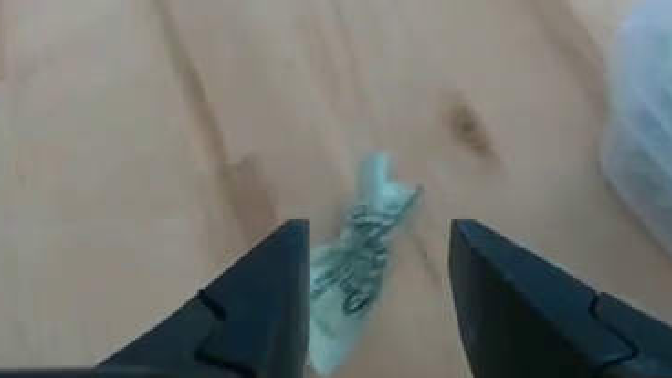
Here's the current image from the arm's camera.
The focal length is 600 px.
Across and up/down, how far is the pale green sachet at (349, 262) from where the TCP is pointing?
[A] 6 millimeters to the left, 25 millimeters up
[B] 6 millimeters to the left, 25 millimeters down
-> B
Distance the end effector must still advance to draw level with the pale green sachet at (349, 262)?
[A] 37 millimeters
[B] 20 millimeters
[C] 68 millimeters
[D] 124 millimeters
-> A
